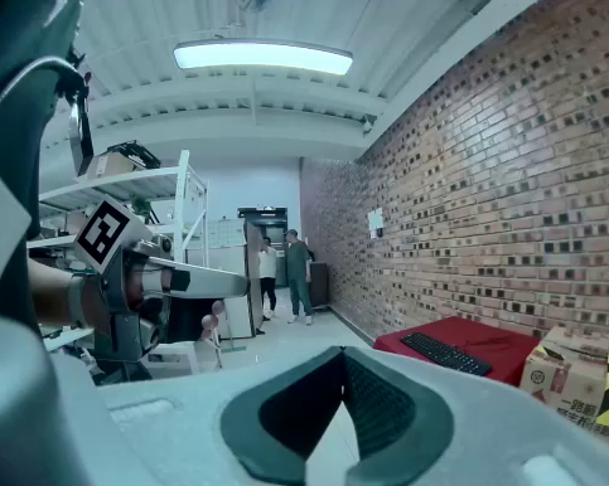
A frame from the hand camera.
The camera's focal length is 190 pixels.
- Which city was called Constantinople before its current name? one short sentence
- Istanbul was formerly called Constantinople.
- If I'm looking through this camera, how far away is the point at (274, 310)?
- 370cm
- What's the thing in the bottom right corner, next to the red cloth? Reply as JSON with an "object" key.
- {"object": "cardboard box"}
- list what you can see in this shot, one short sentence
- I can see a gripper, a brick wall, a ceiling light, white shelving, two people by a doorway, a keyboard on a red cloth and a cardboard box.
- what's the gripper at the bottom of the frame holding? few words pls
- Nothing, it's empty
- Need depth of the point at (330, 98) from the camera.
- 163cm
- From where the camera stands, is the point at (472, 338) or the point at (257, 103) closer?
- the point at (472, 338)
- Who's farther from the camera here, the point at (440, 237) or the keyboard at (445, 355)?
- the point at (440, 237)
